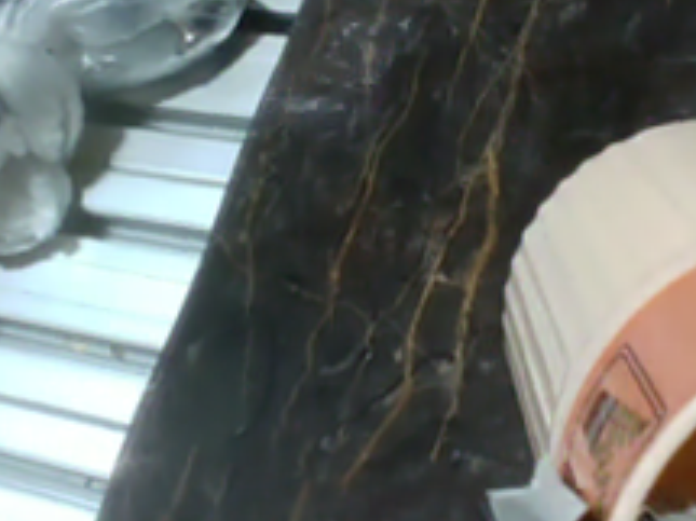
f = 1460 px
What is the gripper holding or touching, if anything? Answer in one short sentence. No gripper fingers are clearly visible, so nothing can be seen being held.
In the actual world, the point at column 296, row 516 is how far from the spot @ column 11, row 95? approx. 0.169 m
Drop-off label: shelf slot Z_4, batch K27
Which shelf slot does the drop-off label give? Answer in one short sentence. The label gives shelf slot Z_4.
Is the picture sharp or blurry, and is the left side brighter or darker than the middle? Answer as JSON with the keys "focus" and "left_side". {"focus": "blurry", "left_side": "brighter"}
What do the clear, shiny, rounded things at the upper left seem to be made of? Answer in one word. Plastic
